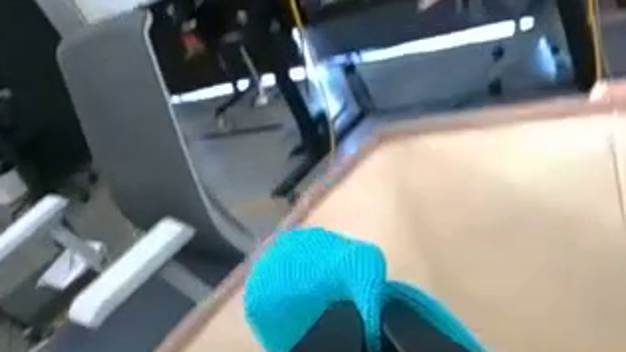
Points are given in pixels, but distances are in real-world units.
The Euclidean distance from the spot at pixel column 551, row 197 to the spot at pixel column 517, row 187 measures 0.02 metres.
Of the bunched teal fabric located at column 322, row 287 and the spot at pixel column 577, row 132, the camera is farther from the spot at pixel column 577, row 132.
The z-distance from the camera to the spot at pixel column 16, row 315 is 3.01 metres.
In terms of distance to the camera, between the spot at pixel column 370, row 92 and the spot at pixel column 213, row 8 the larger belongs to the spot at pixel column 370, row 92.
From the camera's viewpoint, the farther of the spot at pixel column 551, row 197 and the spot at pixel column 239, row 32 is the spot at pixel column 239, row 32.
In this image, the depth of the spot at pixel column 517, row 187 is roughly 0.38 metres.
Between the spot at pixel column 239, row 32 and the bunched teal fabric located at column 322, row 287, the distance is 2.53 metres.
